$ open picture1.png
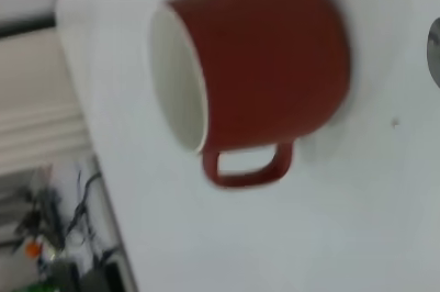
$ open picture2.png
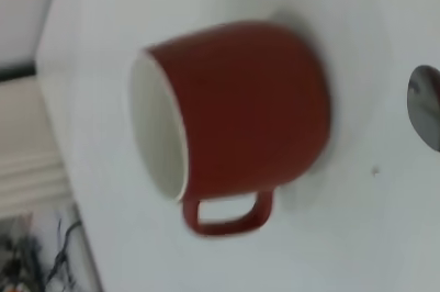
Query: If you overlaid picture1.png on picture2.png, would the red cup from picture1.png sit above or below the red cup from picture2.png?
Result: above
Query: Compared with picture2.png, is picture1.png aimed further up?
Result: no
